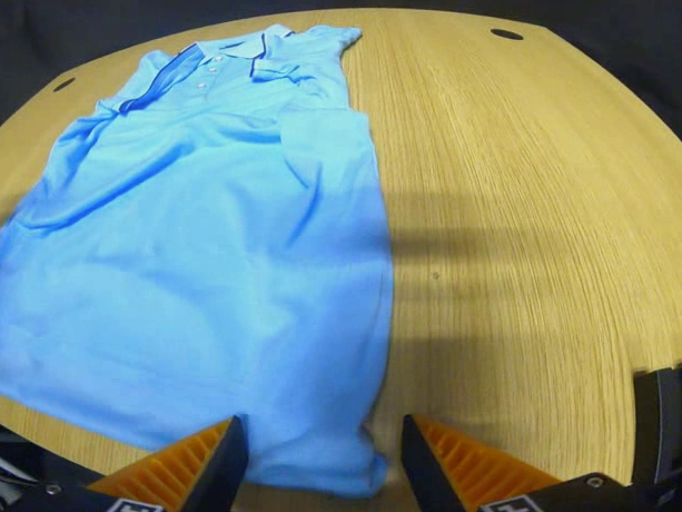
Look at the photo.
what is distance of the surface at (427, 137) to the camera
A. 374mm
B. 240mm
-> B
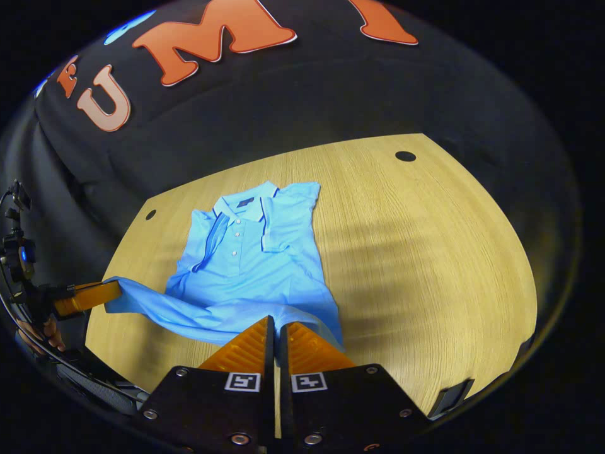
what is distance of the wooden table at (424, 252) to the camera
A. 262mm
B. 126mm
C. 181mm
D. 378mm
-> A
